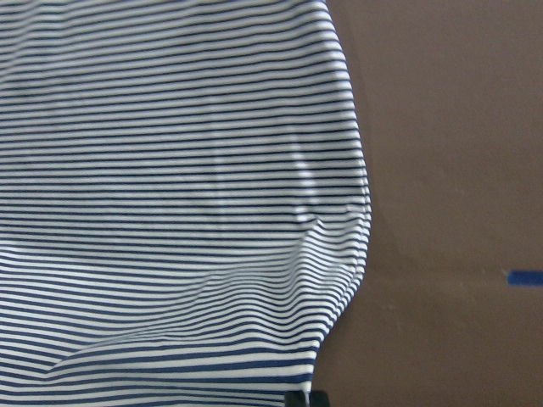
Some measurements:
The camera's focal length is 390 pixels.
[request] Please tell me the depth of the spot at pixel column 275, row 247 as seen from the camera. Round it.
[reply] 28 cm.
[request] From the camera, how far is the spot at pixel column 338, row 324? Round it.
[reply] 29 cm.
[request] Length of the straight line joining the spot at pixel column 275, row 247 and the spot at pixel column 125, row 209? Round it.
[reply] 12 cm.
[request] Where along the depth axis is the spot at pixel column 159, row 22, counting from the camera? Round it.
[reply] 30 cm.
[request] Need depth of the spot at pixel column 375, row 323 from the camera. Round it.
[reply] 28 cm.
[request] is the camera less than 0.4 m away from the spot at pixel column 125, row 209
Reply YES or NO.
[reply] YES.
